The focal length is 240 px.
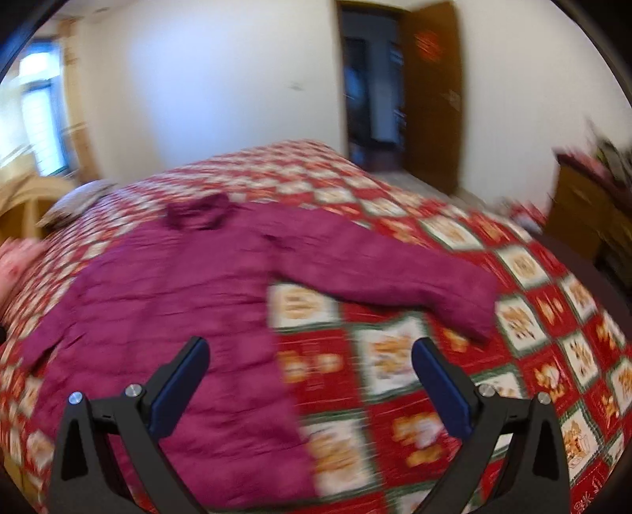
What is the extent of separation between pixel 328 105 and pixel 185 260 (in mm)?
2309

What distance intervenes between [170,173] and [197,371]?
1479 millimetres

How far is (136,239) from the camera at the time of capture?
0.474 m

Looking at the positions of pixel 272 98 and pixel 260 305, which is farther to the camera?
pixel 272 98

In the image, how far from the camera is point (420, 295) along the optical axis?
0.259m

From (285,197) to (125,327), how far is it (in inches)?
18.90

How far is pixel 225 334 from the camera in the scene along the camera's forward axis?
0.868ft

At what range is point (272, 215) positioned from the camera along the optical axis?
1.487 feet

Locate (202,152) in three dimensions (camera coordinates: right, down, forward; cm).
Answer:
(-105.0, -116.3, 204.4)

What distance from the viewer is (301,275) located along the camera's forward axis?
34.6 centimetres

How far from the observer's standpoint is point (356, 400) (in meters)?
0.206

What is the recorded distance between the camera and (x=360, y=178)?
684 mm

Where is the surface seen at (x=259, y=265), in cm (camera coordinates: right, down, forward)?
(-7.1, -0.7, 34.7)

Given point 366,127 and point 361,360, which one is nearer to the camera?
point 361,360

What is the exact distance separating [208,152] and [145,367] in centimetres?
236.7

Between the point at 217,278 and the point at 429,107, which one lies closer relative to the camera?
the point at 217,278

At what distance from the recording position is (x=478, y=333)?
0.216 m

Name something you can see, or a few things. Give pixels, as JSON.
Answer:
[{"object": "dresser", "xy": [585, 206]}]
